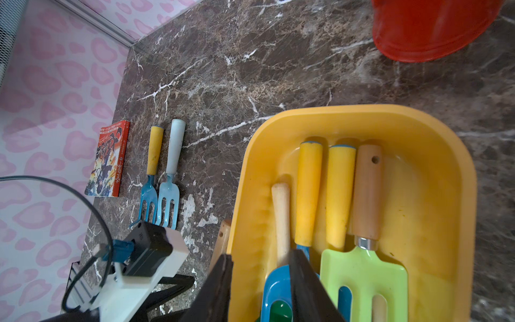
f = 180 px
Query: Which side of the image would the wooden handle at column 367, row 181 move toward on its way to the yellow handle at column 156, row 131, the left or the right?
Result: Left
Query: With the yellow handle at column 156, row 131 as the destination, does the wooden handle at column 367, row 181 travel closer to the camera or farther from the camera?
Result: Farther
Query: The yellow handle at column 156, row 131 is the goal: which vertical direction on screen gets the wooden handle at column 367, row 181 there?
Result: Up
